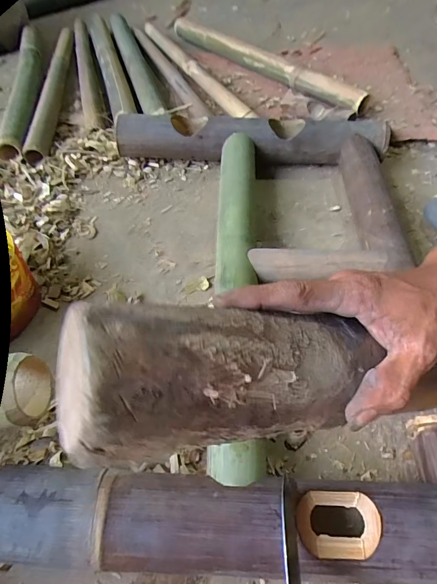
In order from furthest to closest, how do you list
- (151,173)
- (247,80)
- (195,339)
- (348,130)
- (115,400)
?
(247,80) > (151,173) > (348,130) > (195,339) > (115,400)

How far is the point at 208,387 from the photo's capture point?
0.558 ft

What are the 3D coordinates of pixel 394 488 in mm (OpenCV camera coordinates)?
(161, 178, 348)

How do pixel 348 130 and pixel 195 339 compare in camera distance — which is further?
pixel 348 130

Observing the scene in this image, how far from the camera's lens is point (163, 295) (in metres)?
0.57

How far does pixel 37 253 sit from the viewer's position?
60.4 cm

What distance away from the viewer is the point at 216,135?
0.69 metres

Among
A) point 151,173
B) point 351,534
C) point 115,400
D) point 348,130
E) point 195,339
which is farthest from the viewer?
point 151,173

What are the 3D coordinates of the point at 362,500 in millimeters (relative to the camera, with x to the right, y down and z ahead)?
(127, 184, 339)

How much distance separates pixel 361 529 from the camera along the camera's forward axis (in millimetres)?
327

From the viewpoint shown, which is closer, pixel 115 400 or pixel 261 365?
pixel 115 400

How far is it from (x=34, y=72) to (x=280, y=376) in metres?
1.10

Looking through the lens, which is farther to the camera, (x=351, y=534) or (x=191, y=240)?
(x=191, y=240)

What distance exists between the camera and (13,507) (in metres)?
0.33

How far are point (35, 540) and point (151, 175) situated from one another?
60.6cm

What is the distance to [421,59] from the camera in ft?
3.34

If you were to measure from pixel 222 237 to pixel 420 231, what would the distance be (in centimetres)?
33.9

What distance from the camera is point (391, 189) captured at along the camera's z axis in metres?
0.69

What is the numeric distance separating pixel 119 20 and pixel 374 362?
1373 mm

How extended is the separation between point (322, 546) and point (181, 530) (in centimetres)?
11.9

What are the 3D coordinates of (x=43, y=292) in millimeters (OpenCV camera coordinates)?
(-258, 0, 565)

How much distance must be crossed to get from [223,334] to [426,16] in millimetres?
1356

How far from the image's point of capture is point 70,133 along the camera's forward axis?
83.4 centimetres
